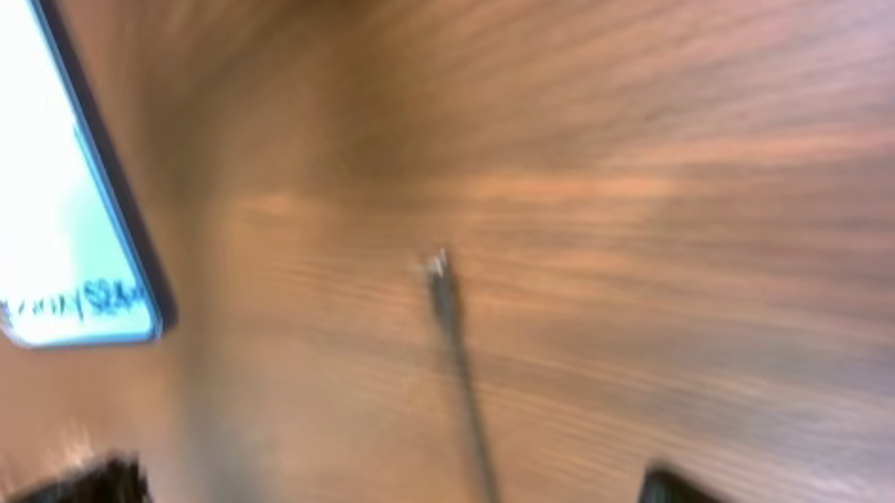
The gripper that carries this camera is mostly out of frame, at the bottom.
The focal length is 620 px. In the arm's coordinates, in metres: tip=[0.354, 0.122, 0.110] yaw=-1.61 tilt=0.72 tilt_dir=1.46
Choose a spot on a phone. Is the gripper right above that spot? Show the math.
Phone: at (17, 157)
Spot straight below the gripper: (671, 269)
Offset right in the image ≈ -0.130 m
Offset up in the image ≈ 0.035 m
Image right, in the arm's axes = (cos(yaw), sin(yaw)) = (cos(-1.61), sin(-1.61)) = (-0.039, -0.999)
Image up, in the arm's axes = (-sin(yaw), cos(yaw)) = (0.999, -0.039)
Move = offset right * image right + offset up * image up = -0.130 * (-0.039, -0.999) + 0.035 * (0.999, -0.039) = (0.040, 0.129) m
Target = tip + move = (0.354, 0.122) + (0.040, 0.129) = (0.394, 0.251) m
Length of the move = sqrt(0.040^2 + 0.129^2) = 0.135 m
Lined up (within 0.02 m)? 0.135 >= 0.02, so no
